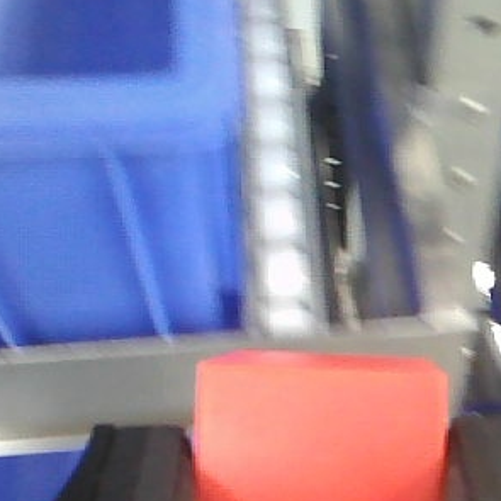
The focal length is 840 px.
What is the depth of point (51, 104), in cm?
27.2
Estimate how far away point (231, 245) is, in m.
0.405
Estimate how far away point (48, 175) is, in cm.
31.1
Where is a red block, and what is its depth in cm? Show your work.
Pixel: (318, 449)
Opposite edges: (198, 487), (441, 494)
Size in the image = √((441 − 198)² + (494 − 487)²) = 243 px
Real size ≈ 3.1 cm
Distance = focal length × real size ÷ size in the image = 840 × 3.1 ÷ 243 = 10.7 cm
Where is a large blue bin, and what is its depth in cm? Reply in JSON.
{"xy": [7, 60], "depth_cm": 53.1}
